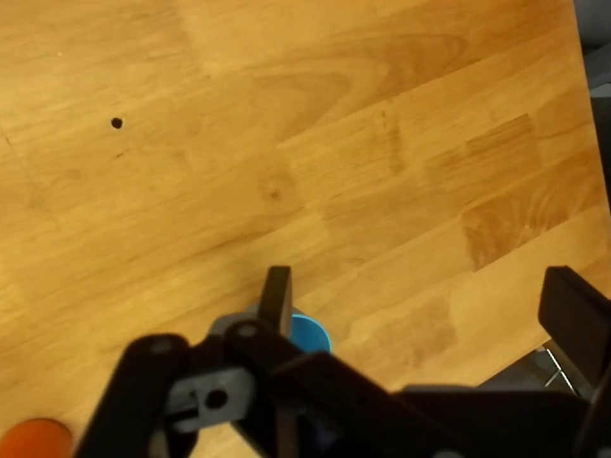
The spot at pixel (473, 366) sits 569 millimeters from the camera.
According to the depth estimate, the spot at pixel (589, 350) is 128 millimeters from the camera.
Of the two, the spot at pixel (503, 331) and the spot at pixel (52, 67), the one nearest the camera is the spot at pixel (52, 67).
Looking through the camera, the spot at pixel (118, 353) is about 440 millimeters away.
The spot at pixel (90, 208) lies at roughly 412 millimeters from the camera.
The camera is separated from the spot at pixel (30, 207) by 399 millimeters.
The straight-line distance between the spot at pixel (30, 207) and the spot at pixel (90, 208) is 43 millimeters.
